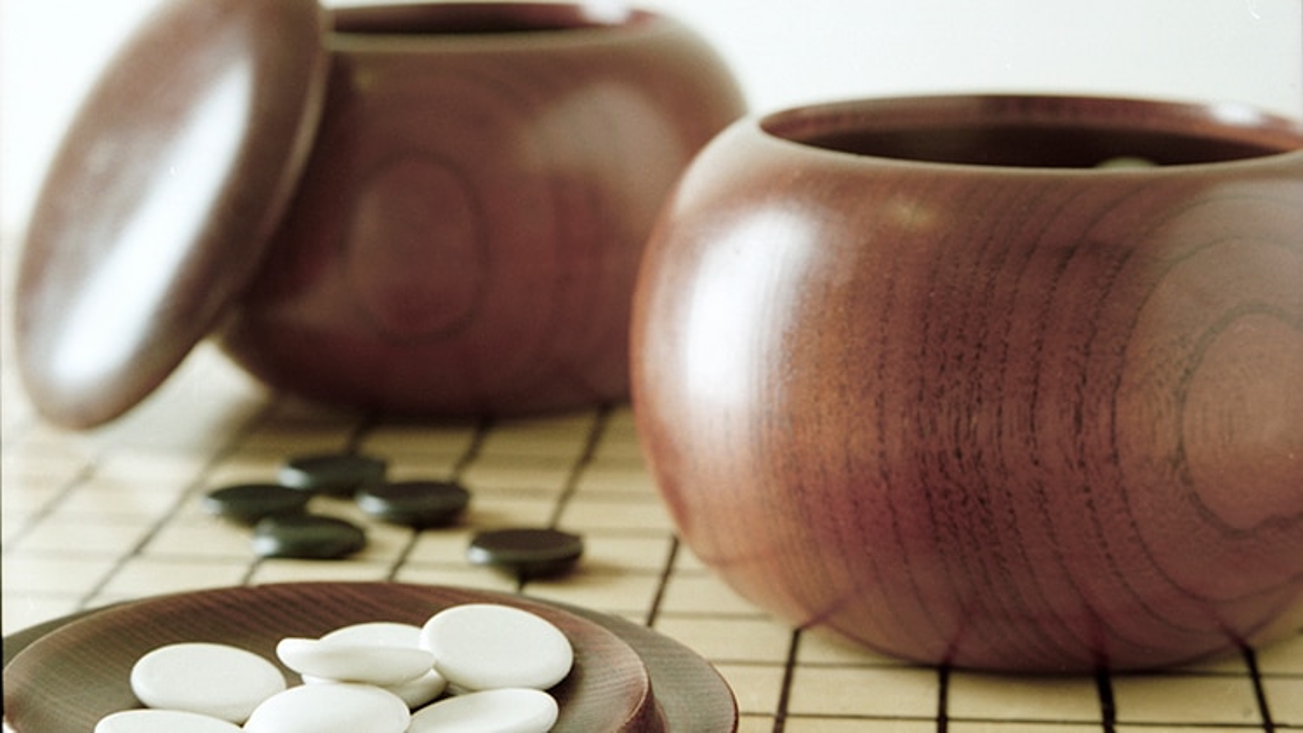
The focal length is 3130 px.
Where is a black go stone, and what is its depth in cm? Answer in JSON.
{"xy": [414, 502], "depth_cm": 57.9}
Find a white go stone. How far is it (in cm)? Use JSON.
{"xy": [355, 660], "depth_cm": 45.3}
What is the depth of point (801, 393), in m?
0.489
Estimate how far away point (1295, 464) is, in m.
0.479
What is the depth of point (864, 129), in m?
0.547
